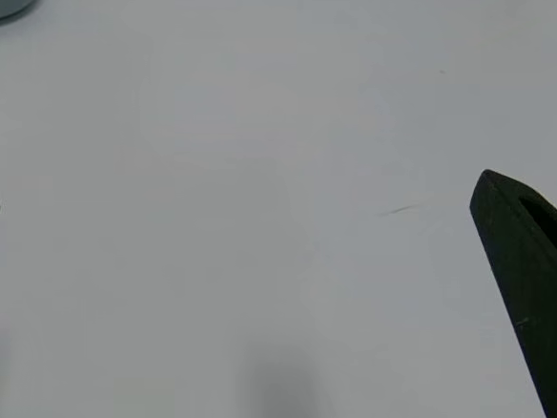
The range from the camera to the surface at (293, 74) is 36.1 centimeters.
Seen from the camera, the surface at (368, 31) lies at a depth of 41.4 centimeters.
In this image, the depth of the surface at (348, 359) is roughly 22.4 centimeters.
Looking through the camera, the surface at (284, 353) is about 22.0 centimeters away.
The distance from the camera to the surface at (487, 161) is 32.6 centimeters.
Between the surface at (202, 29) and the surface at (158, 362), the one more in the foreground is the surface at (158, 362).
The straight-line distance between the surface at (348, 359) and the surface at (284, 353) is 2.3 centimeters.
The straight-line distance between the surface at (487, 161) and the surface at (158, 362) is 20.0 centimeters.
